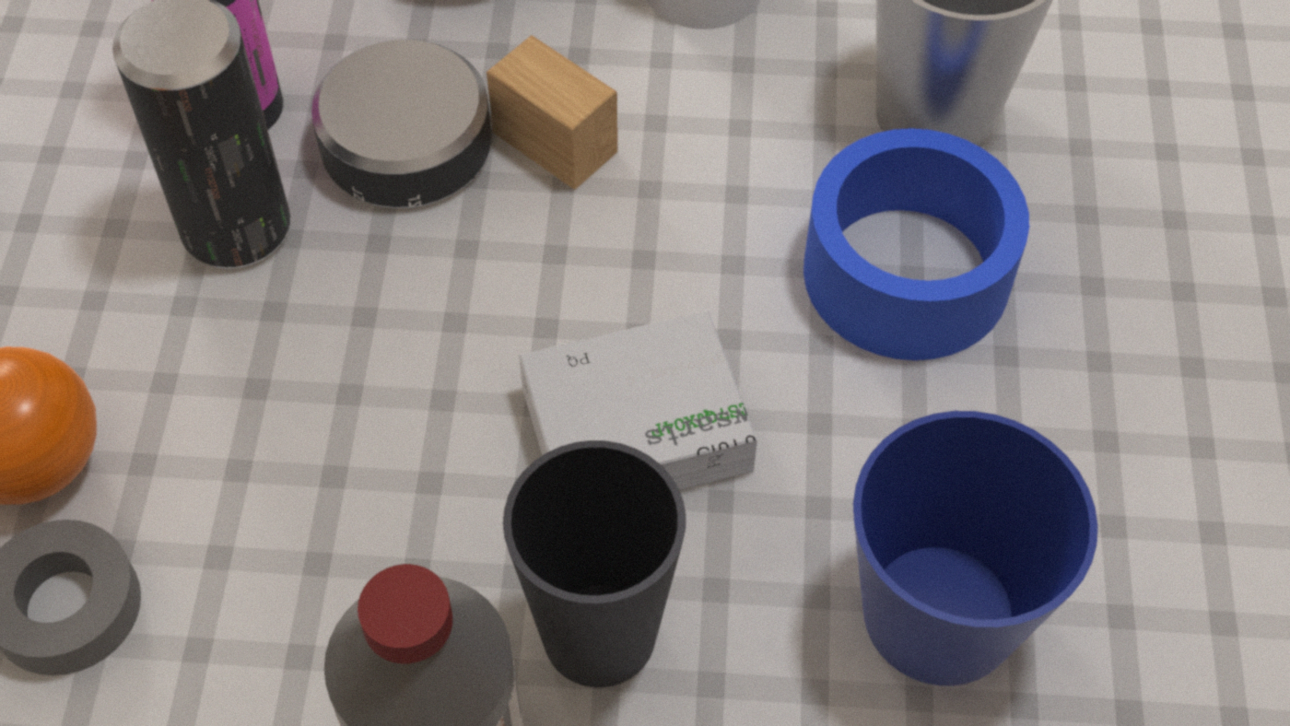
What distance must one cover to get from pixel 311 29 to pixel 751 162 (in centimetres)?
24.4

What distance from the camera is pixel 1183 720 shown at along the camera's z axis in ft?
2.304

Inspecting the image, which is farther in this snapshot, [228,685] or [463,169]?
[463,169]

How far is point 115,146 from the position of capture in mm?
862

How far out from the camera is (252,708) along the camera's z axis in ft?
2.307

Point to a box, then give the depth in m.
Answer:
[646, 398], 0.750 m

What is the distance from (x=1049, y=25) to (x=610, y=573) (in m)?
0.397

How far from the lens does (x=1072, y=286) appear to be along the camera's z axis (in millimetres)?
818

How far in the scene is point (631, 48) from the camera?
0.899 m

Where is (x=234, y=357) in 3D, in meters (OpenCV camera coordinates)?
(-0.188, -0.002, 0.794)

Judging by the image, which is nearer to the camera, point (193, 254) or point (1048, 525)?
point (1048, 525)

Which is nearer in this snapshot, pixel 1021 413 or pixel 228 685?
pixel 228 685

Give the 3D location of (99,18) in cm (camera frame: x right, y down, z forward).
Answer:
(-28.7, -18.1, 90.8)

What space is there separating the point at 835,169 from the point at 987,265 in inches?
3.30

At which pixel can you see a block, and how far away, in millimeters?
(553, 111), 815 millimeters

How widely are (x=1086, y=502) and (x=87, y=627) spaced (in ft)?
1.312

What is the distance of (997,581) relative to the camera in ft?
2.397

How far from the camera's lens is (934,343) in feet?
2.572

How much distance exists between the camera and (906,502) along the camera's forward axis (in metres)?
0.708
